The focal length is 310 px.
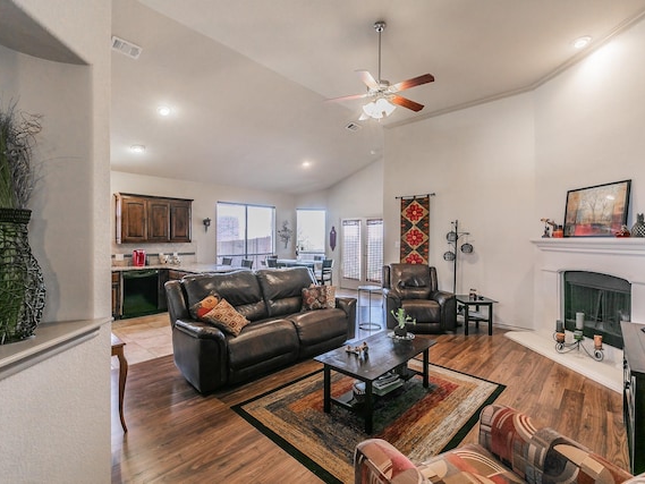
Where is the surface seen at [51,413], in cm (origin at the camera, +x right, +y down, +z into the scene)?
(-107, 68, 123)

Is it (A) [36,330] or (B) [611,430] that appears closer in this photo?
(A) [36,330]

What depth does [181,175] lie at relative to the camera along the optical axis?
6897 mm

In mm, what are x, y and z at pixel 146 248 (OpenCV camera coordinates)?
(-3644, 140, 6465)

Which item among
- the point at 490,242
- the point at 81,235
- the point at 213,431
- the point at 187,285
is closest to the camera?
the point at 81,235

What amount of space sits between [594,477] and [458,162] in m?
5.11

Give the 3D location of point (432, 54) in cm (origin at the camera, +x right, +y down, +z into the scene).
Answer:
(137, -233, 389)

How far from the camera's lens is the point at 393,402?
8.93 feet

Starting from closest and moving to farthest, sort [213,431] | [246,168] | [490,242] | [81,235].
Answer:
[81,235]
[213,431]
[490,242]
[246,168]

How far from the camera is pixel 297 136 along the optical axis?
251 inches

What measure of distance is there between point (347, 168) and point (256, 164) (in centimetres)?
246

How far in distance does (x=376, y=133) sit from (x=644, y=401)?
608 centimetres

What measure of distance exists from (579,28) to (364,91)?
2645 mm

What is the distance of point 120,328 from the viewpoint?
196 inches

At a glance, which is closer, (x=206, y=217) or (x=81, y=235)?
(x=81, y=235)

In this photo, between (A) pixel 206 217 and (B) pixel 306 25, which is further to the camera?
(A) pixel 206 217

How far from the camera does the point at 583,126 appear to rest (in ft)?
12.9

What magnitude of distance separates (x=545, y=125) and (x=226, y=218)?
22.5ft

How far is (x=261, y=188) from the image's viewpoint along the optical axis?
8.80 metres

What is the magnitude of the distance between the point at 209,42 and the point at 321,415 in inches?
166

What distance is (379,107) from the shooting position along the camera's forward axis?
318 cm

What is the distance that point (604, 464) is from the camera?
46.2 inches

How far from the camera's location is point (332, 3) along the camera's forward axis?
3068 mm
